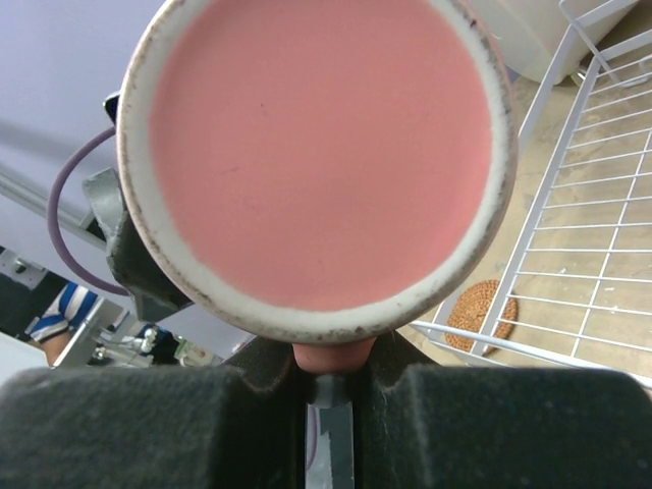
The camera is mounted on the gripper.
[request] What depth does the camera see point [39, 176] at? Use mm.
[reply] ~794 millimetres.
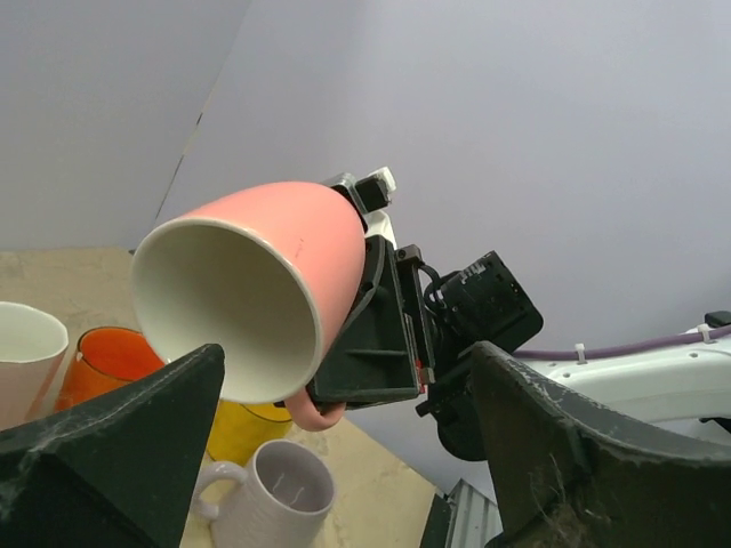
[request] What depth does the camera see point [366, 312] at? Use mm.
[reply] ~256 millimetres.
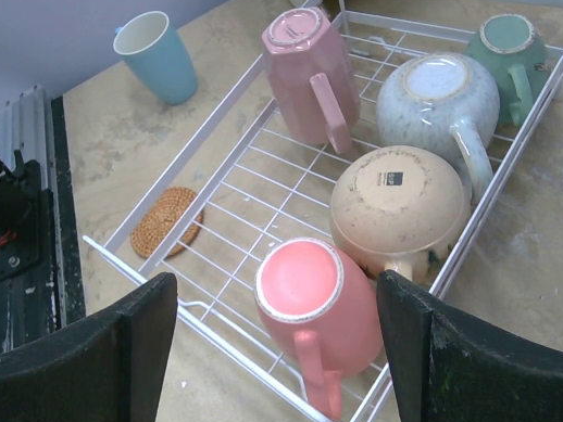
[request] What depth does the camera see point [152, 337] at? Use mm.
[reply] ~119 millimetres.
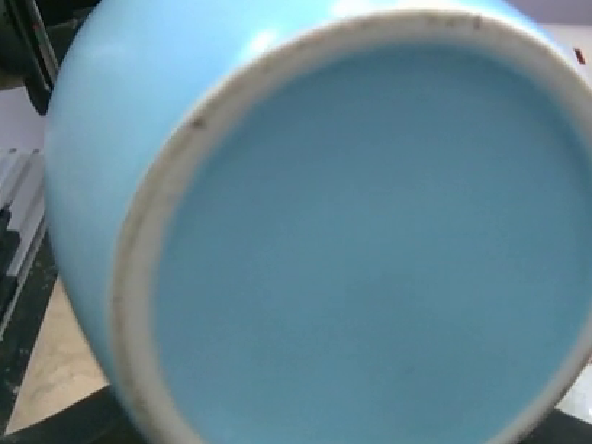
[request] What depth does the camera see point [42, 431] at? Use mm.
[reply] ~78 millimetres.
